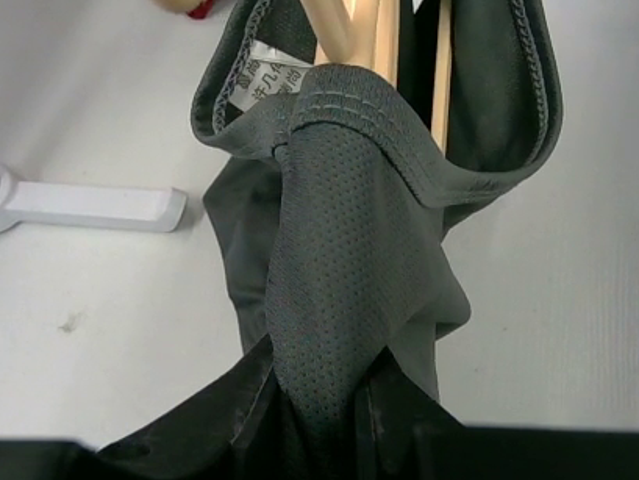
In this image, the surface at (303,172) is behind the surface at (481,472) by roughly 7.8 cm.
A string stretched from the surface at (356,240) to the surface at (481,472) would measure 7.6 cm.
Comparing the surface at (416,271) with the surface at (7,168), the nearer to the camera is the surface at (416,271).
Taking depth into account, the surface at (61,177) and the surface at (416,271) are 49.7 cm apart.
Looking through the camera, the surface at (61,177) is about 55.6 cm away.
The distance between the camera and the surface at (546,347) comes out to 41.0 cm.
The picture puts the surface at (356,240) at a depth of 10.7 cm.
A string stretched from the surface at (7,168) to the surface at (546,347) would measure 46.7 cm.
